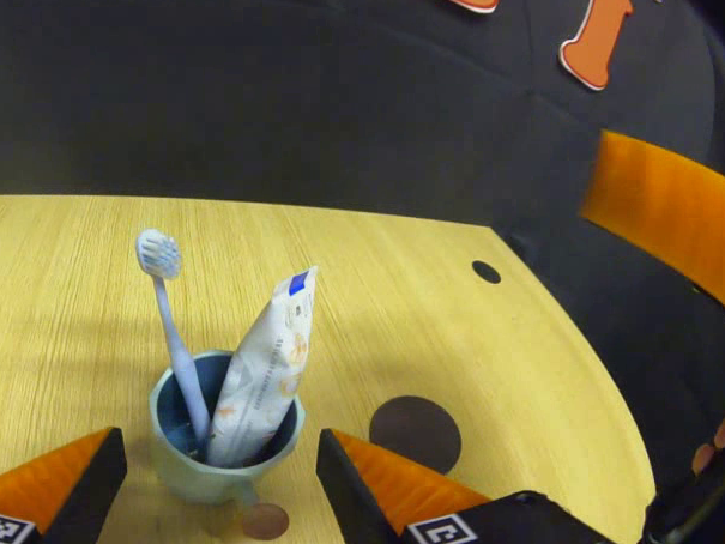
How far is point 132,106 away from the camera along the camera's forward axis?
1.069 feet

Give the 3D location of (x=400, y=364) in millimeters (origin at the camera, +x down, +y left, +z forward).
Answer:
(104, -43, 380)

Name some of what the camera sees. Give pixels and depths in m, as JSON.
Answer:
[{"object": "white squeezable toothpaste tube", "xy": [263, 380], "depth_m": 0.168}, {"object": "dark round flat coaster", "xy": [414, 434], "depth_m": 0.317}, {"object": "small grey-blue ceramic cup", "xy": [203, 481], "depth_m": 0.150}, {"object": "slim pale-blue plastic toothbrush", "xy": [176, 344], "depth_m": 0.162}]

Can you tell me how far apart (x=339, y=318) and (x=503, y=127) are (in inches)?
17.10

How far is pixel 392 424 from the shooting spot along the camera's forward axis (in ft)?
1.041

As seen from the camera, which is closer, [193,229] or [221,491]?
[221,491]

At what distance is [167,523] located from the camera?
0.175 metres

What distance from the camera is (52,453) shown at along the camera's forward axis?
0.085 meters

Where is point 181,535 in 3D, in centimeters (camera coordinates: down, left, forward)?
(19.7, 9.6, 17.3)

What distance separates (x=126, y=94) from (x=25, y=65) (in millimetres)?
127

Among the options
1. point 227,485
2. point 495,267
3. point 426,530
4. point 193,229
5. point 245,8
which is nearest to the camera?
point 426,530

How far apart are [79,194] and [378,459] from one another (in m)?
0.483

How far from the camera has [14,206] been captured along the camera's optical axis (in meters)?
0.321

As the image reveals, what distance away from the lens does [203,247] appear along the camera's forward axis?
40.3 cm

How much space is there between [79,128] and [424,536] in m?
0.480

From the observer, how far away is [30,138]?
0.291m

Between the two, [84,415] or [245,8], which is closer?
[84,415]

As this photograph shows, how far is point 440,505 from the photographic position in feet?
0.314
